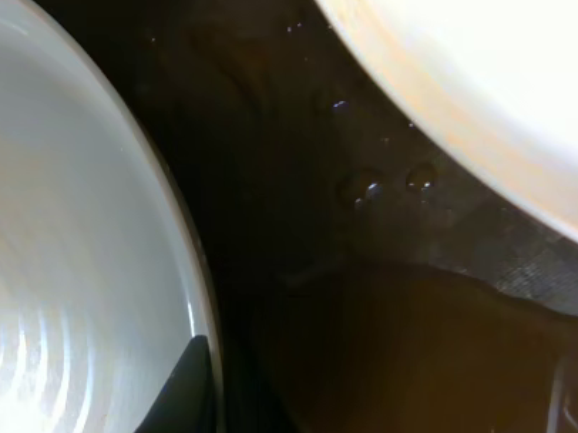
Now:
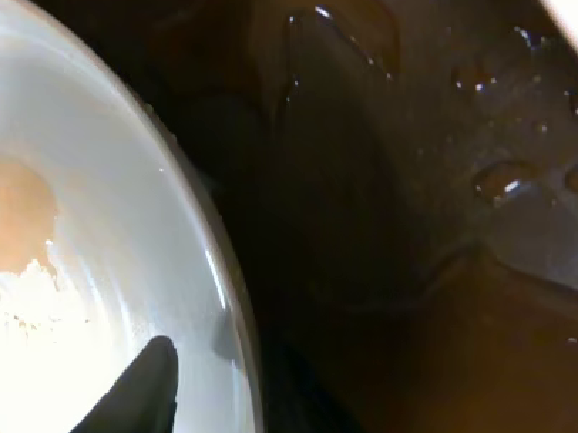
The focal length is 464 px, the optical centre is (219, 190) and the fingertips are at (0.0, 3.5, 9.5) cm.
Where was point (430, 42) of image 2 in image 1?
[292, 71]
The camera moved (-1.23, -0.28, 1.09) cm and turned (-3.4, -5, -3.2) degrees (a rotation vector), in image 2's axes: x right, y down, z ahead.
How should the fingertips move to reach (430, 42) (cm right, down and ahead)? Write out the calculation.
Same point in image 1: (292, 71)
Lens distortion: small
Corrected for the turn = (292, 71) rotated by (3.4, 5, 3.2) degrees = (343, 44)
Disparity in x = 343 - 430 = -87 px
Pixels from centre = 343 - 219 = 124 px
Depth = (focal length × move right - pixels from centre × move ahead) / disparity = (464 × (-1.23) - 124 × 1.09) / (-87) = (-570.72 - 135.16) / (-87) = -705.88 / (-87) = 8.1 cm
Right of the camera = (x - centre x) × depth / focal length = (430 - 219) × 8.1 / 464 = 3.7 cm
Down from the camera = (y - centre y) × depth / focal length = (42 - 190) × 8.1 / 464 = -2.6 cm
From the fingertips = (right, down, depth) - fingertips = (3.7, -2.6, 8.1) - (0.0, 3.5, 9.5) = (3.7, -6.1, -1.4) cm
Between the fingers? no
